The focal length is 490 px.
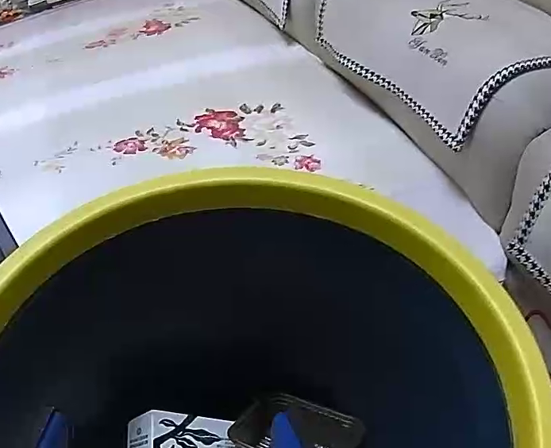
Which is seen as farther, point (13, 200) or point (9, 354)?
point (13, 200)

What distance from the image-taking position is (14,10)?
188.1cm

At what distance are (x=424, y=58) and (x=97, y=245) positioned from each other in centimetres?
85.0

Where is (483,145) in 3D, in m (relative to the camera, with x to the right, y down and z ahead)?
(0.369, -0.145, 0.799)

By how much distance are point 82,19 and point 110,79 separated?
0.64 m

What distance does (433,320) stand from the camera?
0.20 metres

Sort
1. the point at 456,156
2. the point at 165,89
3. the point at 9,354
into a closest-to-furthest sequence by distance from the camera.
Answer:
the point at 9,354, the point at 456,156, the point at 165,89

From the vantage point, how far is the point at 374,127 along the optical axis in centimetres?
109.7

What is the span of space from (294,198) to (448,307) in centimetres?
8.1

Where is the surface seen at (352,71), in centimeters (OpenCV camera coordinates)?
(19.5, -36.7, 113.9)

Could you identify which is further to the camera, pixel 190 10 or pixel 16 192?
pixel 190 10

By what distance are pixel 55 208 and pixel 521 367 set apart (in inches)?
36.19

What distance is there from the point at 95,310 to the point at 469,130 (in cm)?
76.5

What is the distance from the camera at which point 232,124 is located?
3.639 feet

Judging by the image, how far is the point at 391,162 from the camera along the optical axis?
1004 millimetres

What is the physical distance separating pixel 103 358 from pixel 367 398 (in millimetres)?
141

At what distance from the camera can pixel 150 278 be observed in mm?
225

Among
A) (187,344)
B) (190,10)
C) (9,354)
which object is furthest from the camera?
(190,10)

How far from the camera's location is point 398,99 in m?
1.00

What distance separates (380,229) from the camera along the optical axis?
0.21 meters

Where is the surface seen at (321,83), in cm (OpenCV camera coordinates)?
(12.9, -36.8, 124.5)

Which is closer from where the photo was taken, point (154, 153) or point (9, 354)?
point (9, 354)

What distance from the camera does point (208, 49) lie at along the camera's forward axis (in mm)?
1419
